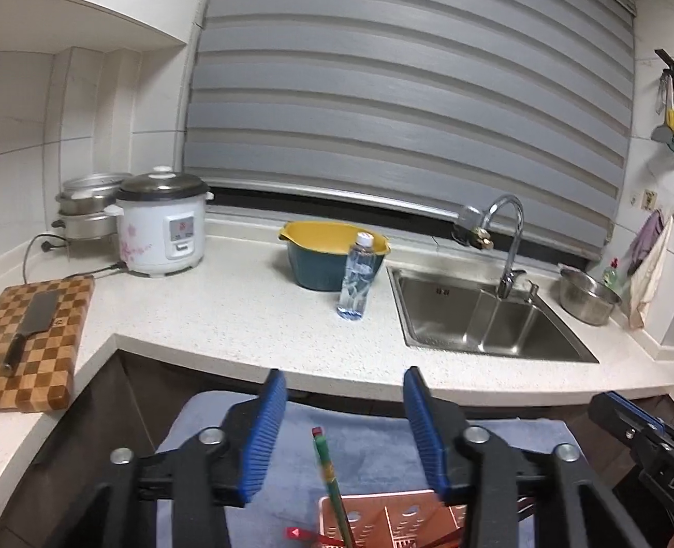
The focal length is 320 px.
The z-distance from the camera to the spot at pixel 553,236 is 1.018 m.
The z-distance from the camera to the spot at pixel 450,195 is 0.989 m.
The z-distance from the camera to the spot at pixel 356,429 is 0.460 m.
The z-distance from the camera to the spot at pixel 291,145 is 0.945 m.
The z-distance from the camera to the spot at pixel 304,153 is 0.955 m.
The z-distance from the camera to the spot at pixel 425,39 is 0.788 m.
